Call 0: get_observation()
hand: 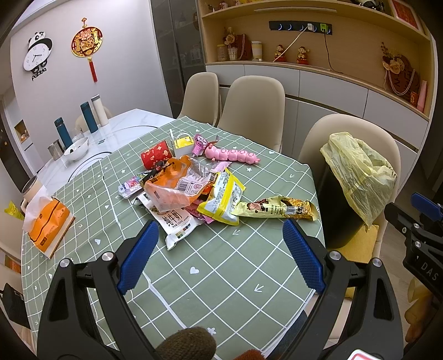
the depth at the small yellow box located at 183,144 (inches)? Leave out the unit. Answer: 19
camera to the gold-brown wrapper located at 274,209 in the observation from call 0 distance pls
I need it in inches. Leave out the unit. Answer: 11
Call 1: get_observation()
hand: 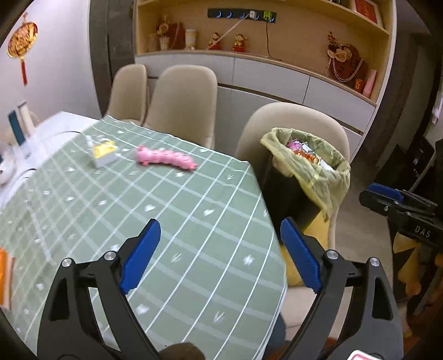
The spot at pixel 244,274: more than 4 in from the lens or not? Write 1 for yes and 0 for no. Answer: 1
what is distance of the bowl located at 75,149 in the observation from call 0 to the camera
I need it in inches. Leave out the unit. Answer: 24
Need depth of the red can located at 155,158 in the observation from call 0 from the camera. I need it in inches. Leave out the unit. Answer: 17
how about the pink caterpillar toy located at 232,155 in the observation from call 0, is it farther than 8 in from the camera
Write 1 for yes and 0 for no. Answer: 1
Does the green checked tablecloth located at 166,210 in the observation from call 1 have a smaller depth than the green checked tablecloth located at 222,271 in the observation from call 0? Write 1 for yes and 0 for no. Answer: 0
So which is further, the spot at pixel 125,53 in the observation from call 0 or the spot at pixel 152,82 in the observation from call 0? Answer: spot at pixel 152,82 in the observation from call 0
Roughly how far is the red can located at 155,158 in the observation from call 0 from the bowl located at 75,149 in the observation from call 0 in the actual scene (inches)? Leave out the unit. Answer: 23
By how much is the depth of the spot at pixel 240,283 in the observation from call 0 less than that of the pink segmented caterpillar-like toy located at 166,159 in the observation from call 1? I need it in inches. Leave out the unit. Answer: 5
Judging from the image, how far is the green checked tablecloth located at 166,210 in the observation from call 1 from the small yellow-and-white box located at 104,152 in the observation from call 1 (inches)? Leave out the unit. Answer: 9
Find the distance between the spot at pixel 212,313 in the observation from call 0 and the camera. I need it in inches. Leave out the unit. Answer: 7
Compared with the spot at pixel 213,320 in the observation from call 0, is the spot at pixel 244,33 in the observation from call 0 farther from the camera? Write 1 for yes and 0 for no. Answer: 1
